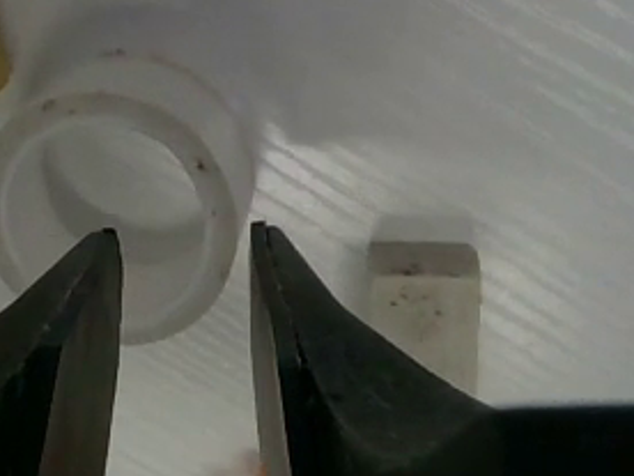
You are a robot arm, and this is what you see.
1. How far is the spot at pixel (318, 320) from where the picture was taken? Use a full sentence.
The estimated depth of the spot at pixel (318, 320) from the camera is 10.4 cm.
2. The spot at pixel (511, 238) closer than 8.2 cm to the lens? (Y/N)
N.
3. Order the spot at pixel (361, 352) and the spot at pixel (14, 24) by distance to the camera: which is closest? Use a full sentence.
Of the spot at pixel (361, 352) and the spot at pixel (14, 24), the shallower in depth is the spot at pixel (361, 352).
